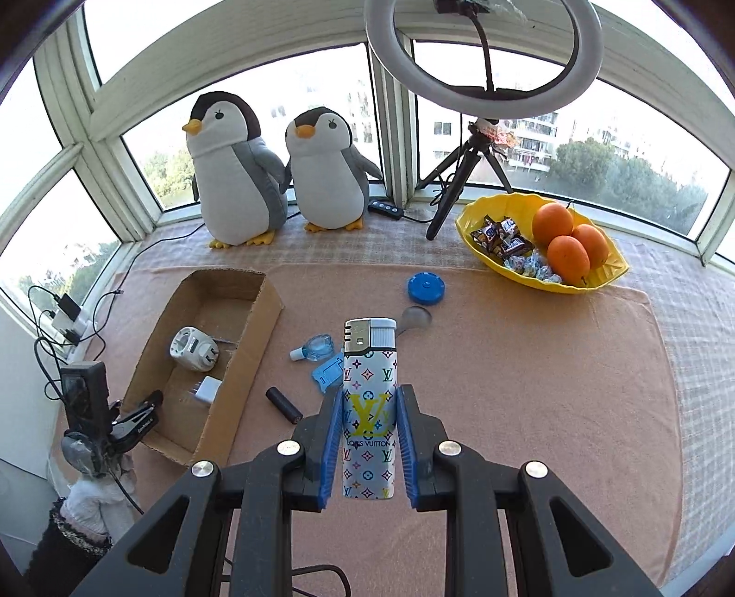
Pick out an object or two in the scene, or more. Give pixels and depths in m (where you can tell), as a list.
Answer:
- worktop (530, 369): 0.303 m
- ring light (483, 45)
- lighter (368, 406): 0.109 m

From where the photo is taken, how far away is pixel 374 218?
0.511 metres

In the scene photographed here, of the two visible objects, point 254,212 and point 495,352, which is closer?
point 495,352

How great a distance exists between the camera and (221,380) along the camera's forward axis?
1.107 ft

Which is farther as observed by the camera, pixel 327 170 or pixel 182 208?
pixel 182 208

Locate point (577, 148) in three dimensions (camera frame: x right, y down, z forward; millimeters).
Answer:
(397, -297, 379)

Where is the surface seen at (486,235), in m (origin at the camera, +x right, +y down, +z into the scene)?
(0.177, -0.096, 0.398)

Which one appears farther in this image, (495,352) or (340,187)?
(340,187)

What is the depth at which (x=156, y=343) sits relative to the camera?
0.334 m

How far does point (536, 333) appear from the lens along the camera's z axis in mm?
331

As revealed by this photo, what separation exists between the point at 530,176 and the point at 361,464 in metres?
0.576

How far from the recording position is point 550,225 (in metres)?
0.380

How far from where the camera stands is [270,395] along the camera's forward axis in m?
0.310

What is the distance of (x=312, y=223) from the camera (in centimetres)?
49.6

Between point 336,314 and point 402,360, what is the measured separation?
0.111m

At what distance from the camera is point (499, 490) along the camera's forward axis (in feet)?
0.192

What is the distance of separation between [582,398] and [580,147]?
0.453 metres

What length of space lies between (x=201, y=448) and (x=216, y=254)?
0.397 meters
